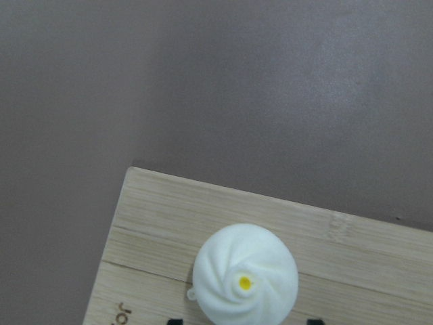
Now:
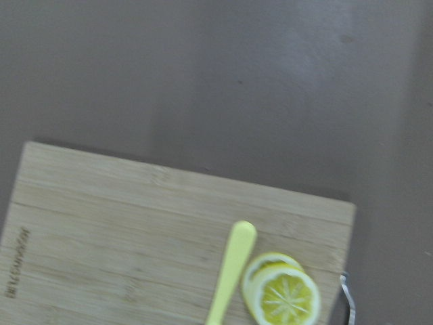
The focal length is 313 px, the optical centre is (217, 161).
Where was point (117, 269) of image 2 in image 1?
out of view
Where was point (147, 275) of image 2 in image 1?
out of view
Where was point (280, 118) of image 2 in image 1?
out of view
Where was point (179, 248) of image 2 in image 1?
out of view
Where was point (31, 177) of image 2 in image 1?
[138, 221]
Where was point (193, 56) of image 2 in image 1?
[365, 61]
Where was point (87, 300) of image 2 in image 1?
out of view
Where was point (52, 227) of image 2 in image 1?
[170, 302]
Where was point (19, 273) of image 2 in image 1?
out of view
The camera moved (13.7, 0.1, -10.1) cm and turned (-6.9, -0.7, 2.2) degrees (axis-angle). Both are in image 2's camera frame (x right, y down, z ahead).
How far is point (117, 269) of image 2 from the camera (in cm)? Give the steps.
In image 1: out of view, so can't triangulate
Depth ~ 29.5 cm
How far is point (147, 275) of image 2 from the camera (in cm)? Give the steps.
In image 1: out of view, so can't triangulate
Depth ~ 29.3 cm
